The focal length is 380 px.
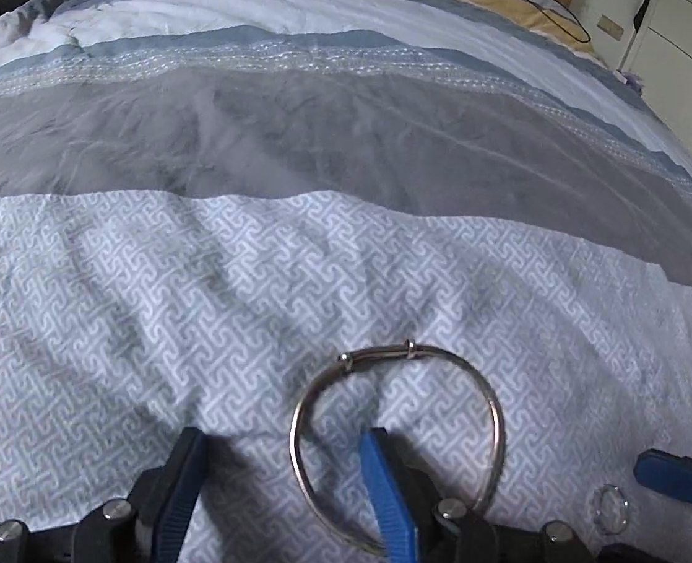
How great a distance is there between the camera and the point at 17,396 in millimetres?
82

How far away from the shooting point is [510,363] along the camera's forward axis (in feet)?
0.410

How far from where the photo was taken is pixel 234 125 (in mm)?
185

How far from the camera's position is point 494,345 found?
0.128 m

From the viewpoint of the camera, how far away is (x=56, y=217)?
0.424 ft

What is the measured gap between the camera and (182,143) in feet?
0.563

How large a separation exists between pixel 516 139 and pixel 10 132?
0.339m

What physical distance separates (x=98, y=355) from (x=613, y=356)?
0.204 meters

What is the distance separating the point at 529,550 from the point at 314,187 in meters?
0.149

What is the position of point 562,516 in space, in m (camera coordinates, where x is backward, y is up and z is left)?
(-0.096, -0.074, -0.078)

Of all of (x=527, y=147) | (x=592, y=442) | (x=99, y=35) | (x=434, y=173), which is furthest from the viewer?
(x=99, y=35)

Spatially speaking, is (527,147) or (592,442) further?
(527,147)

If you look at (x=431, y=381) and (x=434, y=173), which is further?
(x=434, y=173)

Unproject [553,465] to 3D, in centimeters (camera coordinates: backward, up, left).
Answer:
(-10.6, -5.9, -7.5)

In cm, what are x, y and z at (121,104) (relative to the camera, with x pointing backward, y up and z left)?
(-19.4, 12.0, 13.6)

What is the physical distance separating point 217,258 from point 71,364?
63 mm

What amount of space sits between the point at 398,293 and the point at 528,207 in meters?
0.103

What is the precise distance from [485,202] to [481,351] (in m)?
0.084

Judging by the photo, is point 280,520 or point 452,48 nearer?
point 280,520

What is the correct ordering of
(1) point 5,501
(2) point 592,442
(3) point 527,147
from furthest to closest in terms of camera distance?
(3) point 527,147, (2) point 592,442, (1) point 5,501

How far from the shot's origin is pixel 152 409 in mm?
93

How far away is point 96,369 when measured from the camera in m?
0.096

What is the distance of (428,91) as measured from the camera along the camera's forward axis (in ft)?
0.810
